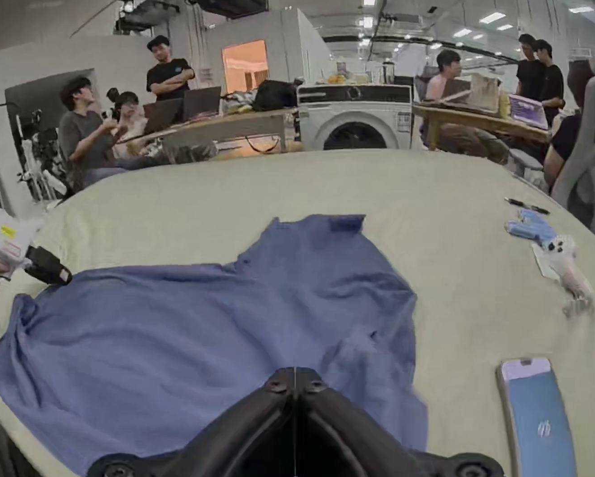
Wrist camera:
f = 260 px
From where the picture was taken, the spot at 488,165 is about 0.75 m away.
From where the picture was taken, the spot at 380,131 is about 1.21 m away.
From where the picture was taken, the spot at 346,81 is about 1.27 m away.
